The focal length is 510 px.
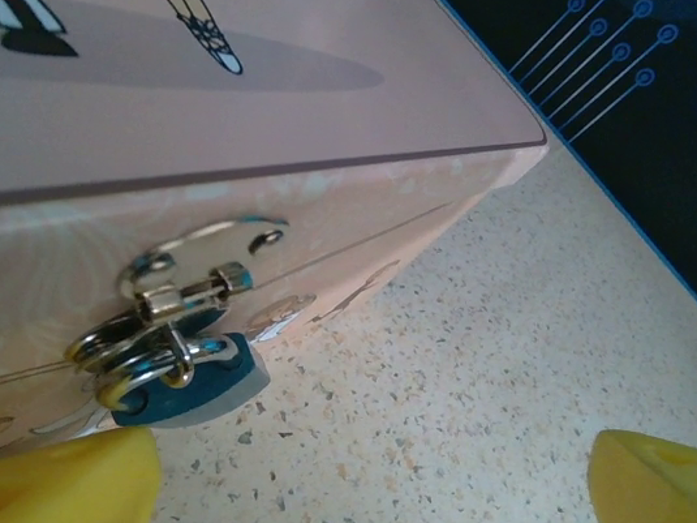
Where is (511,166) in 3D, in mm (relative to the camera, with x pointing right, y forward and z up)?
(39, 122, 23)

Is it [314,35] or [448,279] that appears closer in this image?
[314,35]

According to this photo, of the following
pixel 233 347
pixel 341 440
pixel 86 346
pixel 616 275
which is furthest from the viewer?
pixel 616 275

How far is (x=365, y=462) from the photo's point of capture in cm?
14.7

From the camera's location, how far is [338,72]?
91mm

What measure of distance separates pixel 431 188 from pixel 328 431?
82 millimetres

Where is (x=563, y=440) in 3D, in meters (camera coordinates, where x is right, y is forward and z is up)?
(0.092, 0.211, -0.076)

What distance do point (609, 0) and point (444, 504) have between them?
56.3 centimetres

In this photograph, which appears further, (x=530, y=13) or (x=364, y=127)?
(x=530, y=13)

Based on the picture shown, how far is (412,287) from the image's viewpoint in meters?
0.213

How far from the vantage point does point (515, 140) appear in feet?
0.380

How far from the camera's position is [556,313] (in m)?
0.279

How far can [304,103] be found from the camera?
0.078 meters

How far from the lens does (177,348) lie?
3.09 inches

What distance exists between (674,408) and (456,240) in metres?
0.177

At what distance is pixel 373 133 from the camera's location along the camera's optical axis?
0.084 meters

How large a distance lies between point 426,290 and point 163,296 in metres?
0.162

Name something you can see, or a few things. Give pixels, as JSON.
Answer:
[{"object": "hasp", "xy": [194, 283]}, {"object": "padlock", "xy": [194, 380]}]
